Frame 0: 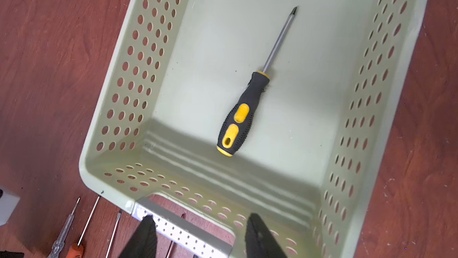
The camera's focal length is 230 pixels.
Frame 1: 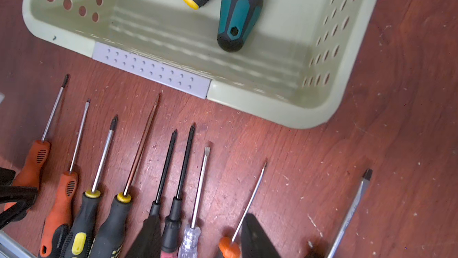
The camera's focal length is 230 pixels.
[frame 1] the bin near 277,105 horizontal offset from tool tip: right 0.036 m
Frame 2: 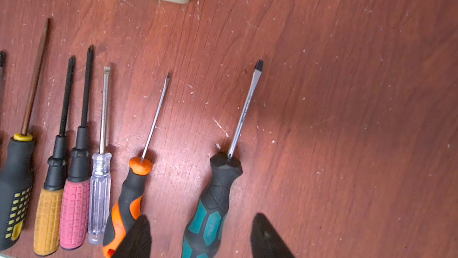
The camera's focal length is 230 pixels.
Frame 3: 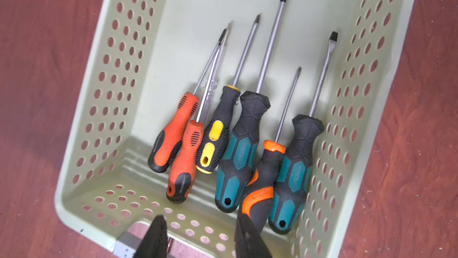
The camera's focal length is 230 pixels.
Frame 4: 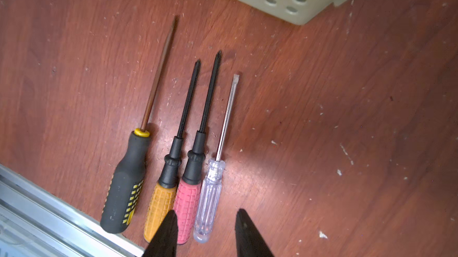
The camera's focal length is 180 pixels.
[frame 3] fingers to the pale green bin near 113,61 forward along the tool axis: 0.142 m
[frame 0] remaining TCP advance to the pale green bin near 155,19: 0.187 m
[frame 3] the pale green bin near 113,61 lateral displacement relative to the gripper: left 0.088 m
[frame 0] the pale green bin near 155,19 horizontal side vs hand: left
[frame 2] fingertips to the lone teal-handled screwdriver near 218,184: 0.088 m
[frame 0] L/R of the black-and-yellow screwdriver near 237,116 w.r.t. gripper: right
